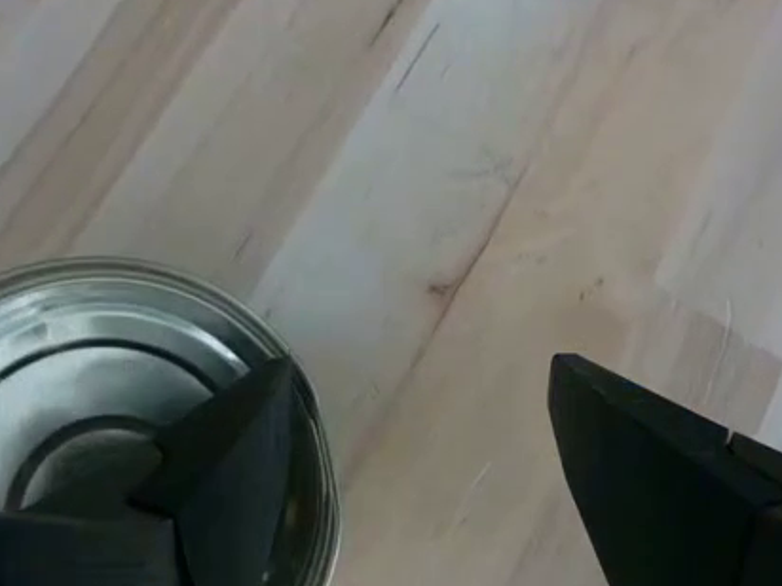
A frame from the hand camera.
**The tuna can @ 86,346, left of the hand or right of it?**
left

